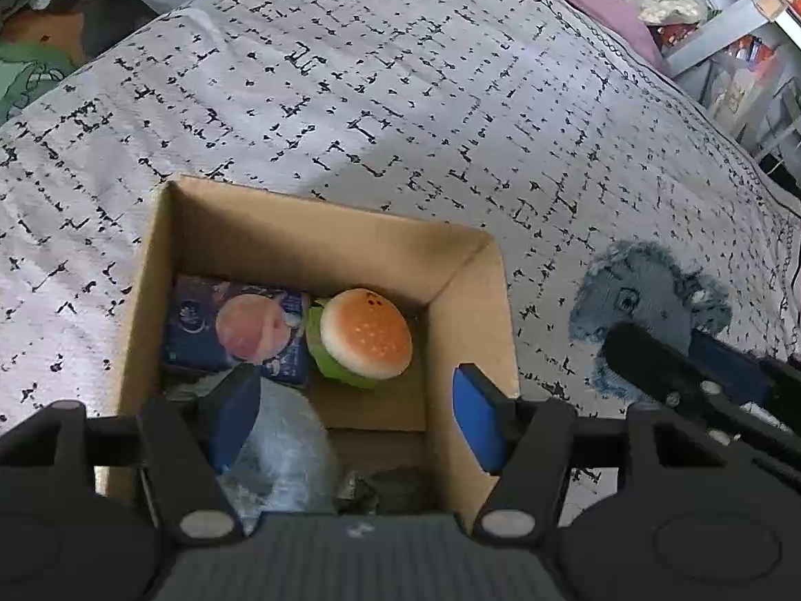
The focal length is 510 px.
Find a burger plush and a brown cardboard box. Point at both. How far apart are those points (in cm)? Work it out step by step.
Burger plush: at (357, 337), depth ≈ 23.9 cm
Brown cardboard box: at (441, 272), depth ≈ 25.6 cm
Offset across the image ≈ 5.2 cm
Depth offset = 25.6 - 23.9 = 1.7 cm
Total distance = sqrt(offset across the image^2 + depth offset^2) = sqrt(5.2^2 + 1.7^2) = 5.5 cm
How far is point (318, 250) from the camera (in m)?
0.240
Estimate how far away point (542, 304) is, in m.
0.335
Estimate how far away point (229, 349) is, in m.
0.238
